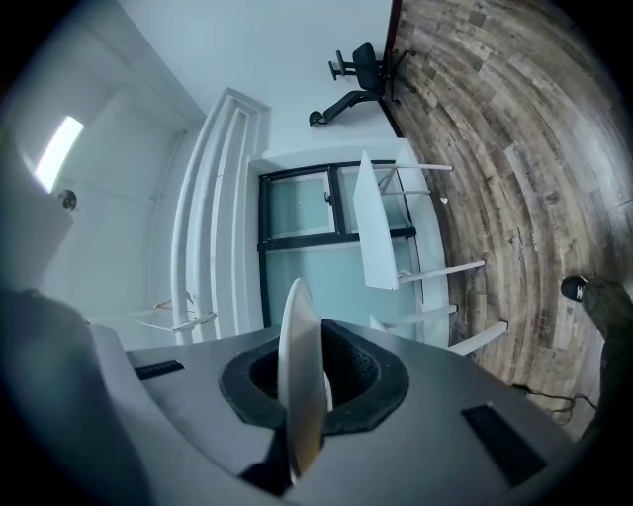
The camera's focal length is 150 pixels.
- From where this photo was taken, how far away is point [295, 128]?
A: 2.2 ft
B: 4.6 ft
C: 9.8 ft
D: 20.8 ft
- B
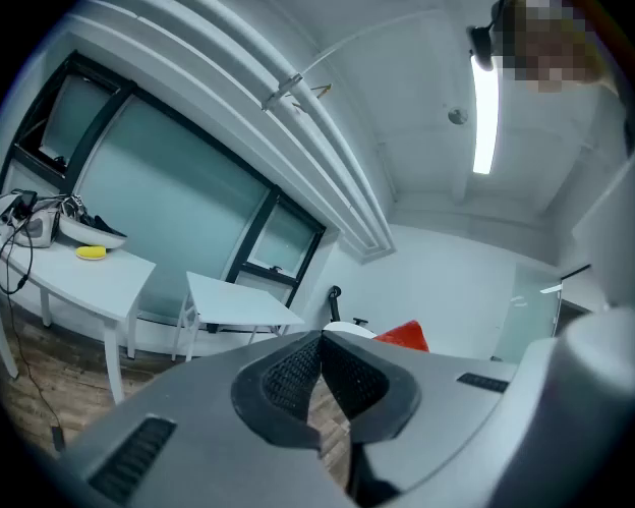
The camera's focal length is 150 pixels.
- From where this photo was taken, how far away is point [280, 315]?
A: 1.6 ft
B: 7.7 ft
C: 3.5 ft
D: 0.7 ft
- C
